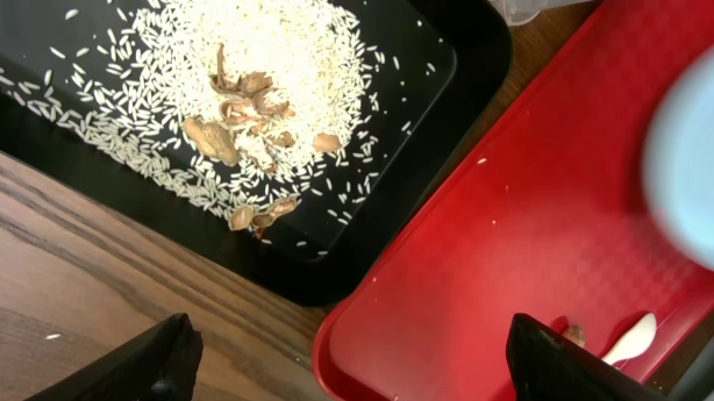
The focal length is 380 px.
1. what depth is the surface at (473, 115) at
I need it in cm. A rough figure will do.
21 cm
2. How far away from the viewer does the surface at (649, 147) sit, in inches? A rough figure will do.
11 in
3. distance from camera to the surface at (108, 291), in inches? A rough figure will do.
9 in
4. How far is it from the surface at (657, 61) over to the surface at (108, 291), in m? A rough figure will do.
0.40 m
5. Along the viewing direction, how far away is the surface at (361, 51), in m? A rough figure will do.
0.22 m
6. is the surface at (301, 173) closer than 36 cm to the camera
yes
